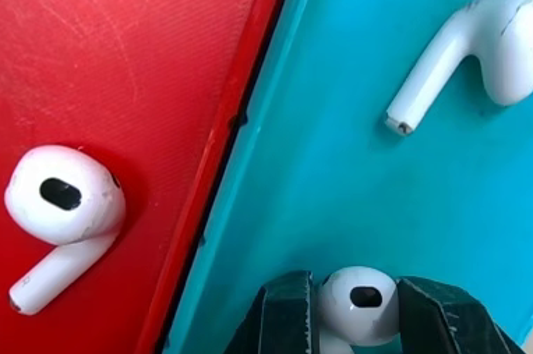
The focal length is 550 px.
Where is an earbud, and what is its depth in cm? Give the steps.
Location: (63, 195)
Endpoints: (26, 230), (120, 225)
Size in pixels = √((120 − 26)² + (230 − 225)²) = 94 px
Real size ≈ 1.5 cm
Distance from the camera = focal length × real size / size in pixels = 550 × 1.5 / 94 = 8.8 cm
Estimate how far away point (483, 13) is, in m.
0.10
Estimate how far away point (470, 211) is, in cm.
11.7
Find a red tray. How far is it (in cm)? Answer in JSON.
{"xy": [109, 42], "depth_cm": 9.3}
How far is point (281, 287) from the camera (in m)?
0.09
